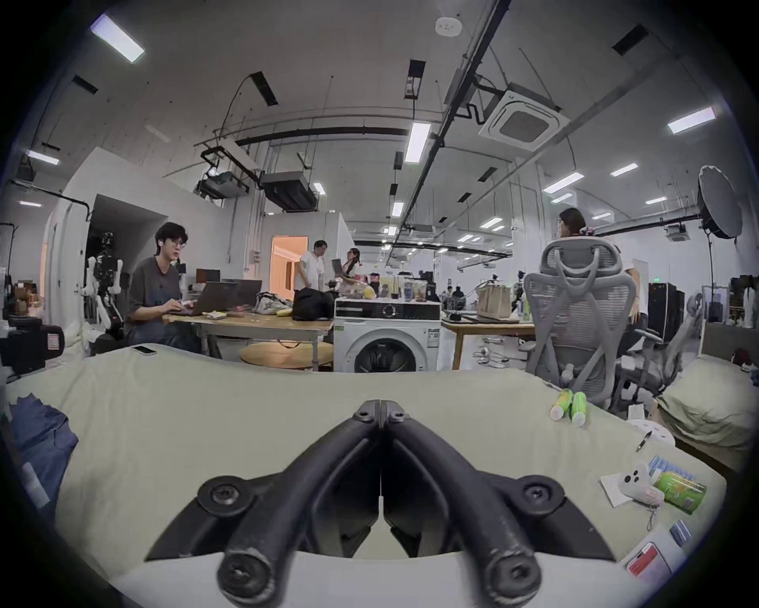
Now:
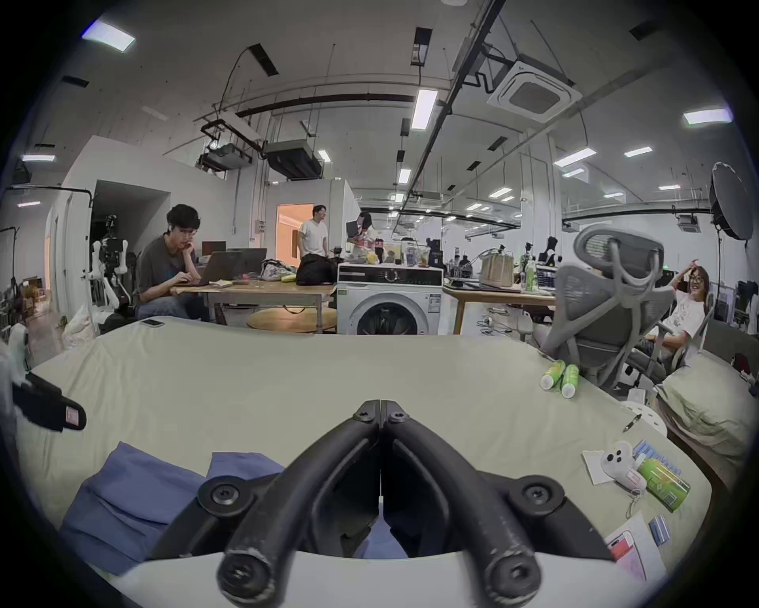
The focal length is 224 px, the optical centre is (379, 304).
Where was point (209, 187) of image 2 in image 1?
[206, 214]
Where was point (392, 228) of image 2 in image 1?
[385, 261]
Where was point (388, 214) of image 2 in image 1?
[381, 247]
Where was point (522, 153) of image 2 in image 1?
[511, 182]
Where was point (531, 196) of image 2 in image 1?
[522, 224]
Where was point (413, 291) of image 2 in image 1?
[411, 326]
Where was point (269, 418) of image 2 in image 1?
[268, 465]
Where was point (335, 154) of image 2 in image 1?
[330, 187]
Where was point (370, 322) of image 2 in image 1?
[367, 358]
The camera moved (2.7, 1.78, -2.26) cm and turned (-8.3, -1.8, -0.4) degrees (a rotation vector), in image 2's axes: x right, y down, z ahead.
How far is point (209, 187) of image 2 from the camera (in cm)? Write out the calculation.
In image 1: (206, 214)
Lens distortion: too large to triangulate
Depth by eye ≈ 400.4 cm
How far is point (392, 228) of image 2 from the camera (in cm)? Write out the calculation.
In image 1: (385, 261)
Lens distortion: small
Corrected for the turn = (385, 261) rotated by (8.3, 1.8, 0.4) degrees = (393, 226)
Disparity in y = 226 - 228 = -2 px, too small to triangulate
Depth by eye ≈ 767.7 cm
